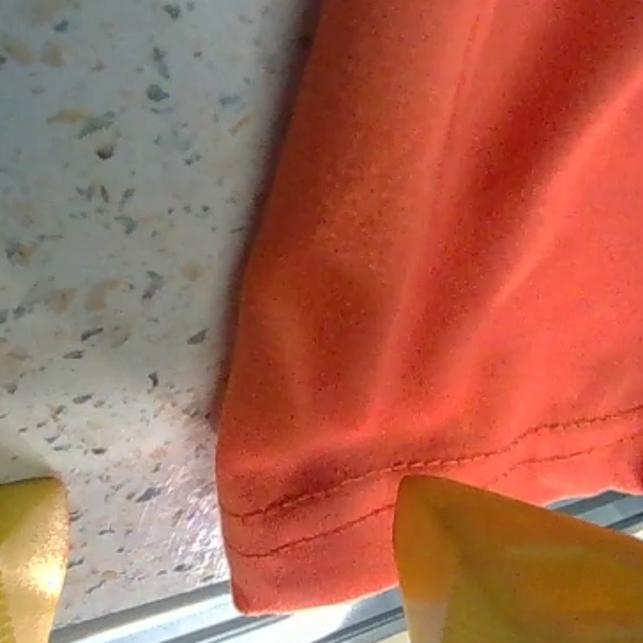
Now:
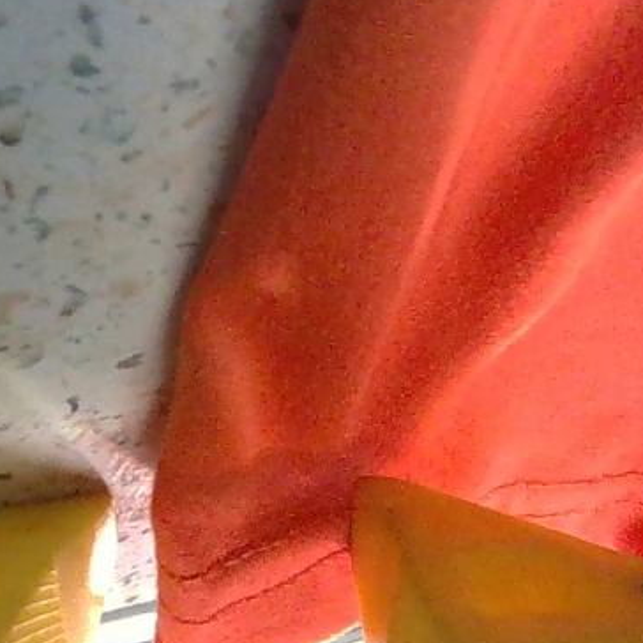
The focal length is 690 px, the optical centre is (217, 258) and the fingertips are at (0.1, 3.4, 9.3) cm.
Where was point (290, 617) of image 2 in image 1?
[351, 559]
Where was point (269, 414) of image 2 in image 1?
[312, 376]
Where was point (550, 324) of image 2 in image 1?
[544, 270]
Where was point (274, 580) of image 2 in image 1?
[331, 524]
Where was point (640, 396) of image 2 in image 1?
[636, 330]
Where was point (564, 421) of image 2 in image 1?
[571, 362]
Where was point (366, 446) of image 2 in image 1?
[400, 402]
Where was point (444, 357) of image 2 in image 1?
[457, 312]
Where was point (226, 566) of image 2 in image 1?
[284, 507]
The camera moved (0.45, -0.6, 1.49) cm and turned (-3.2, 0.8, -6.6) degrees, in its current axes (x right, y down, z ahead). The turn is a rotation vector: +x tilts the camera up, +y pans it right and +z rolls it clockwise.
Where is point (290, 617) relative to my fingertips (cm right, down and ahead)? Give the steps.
Same point in image 1: (351, 559)
Lens distortion: small
With the camera's turn undone = (351, 559) rotated by (3.2, -0.8, 6.6) degrees = (306, 526)
Disparity in y = 526 - 617 = -91 px
Pixels from centre = 526 - 258 = 268 px
Depth = (focal length * move down - pixels from centre * move ahead) / disparity = (690 * (-0.6) - 268 * 1.49) / (-91) = (-414 - 399.32) / (-91) = -813.32 / (-91) = 8.9 cm
Right of the camera = (x - centre x) * depth / focal length = (290 - 217) * 8.9 / 690 = 0.9 cm
Down from the camera = (y - centre y) * depth / focal length = (617 - 258) * 8.9 / 690 = 4.6 cm
From the fingertips = (right, down, depth) - fingertips = (0.9, 4.6, 8.9) - (0.1, 3.4, 9.3) = (0.8, 1.2, -0.4) cm
Is that point where the fingertips would close? yes
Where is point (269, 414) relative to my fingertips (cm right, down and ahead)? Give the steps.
Same point in image 1: (312, 376)
Lens distortion: small
With the camera's turn undone = (312, 376) rotated by (3.2, -0.8, 6.6) degrees = (290, 346)
Disparity in y = 346 - 414 = -68 px
Pixels from centre = 346 - 258 = 88 px
Depth = (focal length * move down - pixels from centre * move ahead) / disparity = (690 * (-0.6) - 88 * 1.49) / (-68) = (-414 - 131.12) / (-68) = -545.12 / (-68) = 8.0 cm
Right of the camera = (x - centre x) * depth / focal length = (269 - 217) * 8.0 / 690 = 0.6 cm
Down from the camera = (y - centre y) * depth / focal length = (414 - 258) * 8.0 / 690 = 1.8 cm
From the fingertips = (right, down, depth) - fingertips = (0.6, 1.8, 8.0) - (0.1, 3.4, 9.3) = (0.5, -1.6, -1.3) cm
Is that point where the fingertips would close? no
